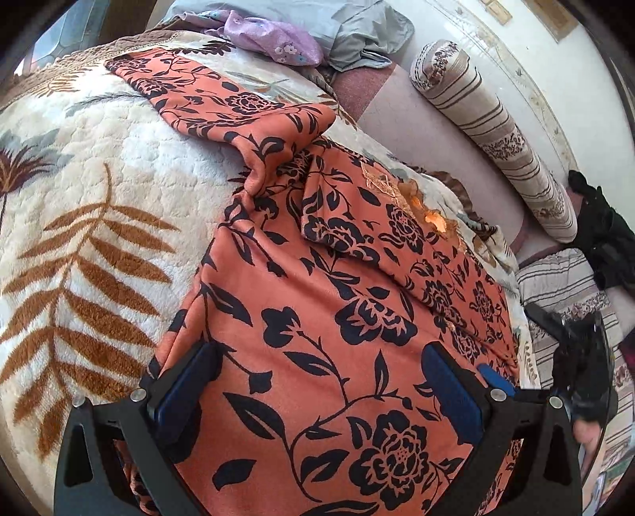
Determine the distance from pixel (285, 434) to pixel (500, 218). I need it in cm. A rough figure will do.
77 cm

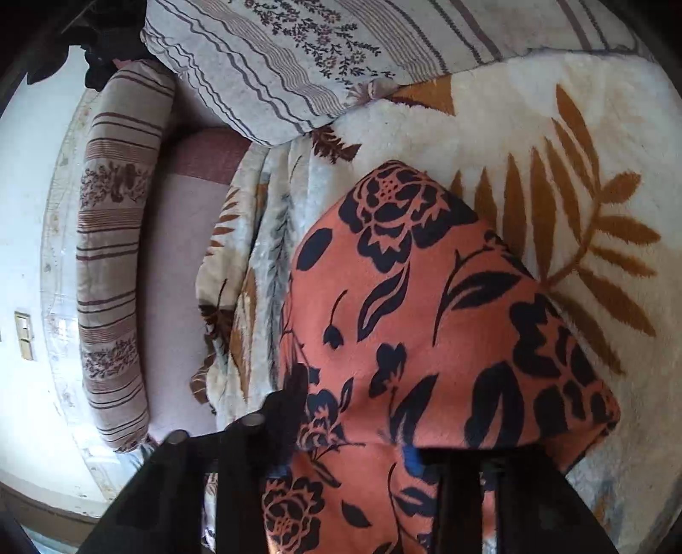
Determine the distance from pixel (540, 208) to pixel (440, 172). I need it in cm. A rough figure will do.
6 cm

